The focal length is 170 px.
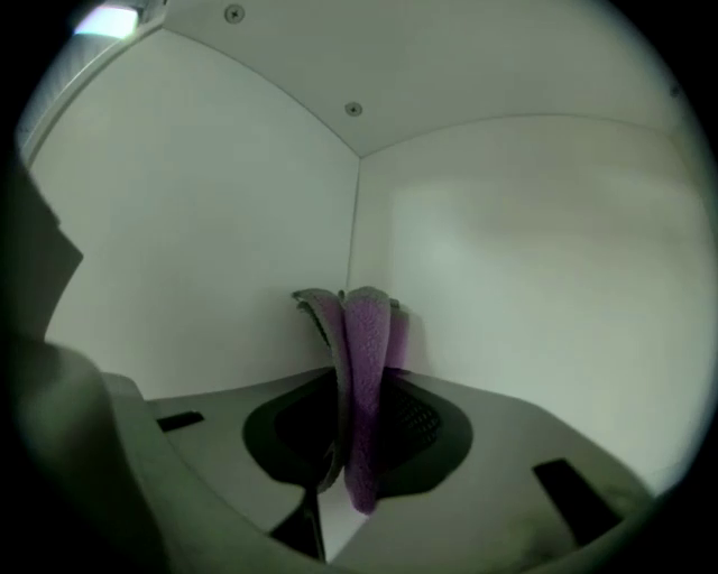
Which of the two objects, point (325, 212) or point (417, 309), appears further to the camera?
point (325, 212)

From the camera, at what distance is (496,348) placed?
90 mm

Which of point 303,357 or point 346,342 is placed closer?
point 346,342

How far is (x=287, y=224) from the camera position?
0.12m

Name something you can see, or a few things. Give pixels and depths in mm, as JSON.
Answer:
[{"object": "purple cloth", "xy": [365, 386], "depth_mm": 85}]

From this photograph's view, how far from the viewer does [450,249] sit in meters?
0.12

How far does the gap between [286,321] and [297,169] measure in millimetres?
122

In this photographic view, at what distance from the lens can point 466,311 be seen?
105 millimetres

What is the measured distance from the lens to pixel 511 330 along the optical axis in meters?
0.09

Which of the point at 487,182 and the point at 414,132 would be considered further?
the point at 414,132

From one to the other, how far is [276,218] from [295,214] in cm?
1.7

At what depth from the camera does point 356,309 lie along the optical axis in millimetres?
97

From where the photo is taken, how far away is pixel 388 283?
143 mm

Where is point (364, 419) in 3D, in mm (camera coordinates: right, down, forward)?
(3, 81, 84)

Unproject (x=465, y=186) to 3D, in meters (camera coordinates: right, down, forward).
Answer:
(0.085, -0.077, 0.112)

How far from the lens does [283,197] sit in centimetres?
11.3

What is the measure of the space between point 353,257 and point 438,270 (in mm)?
82

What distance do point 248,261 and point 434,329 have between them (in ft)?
0.45
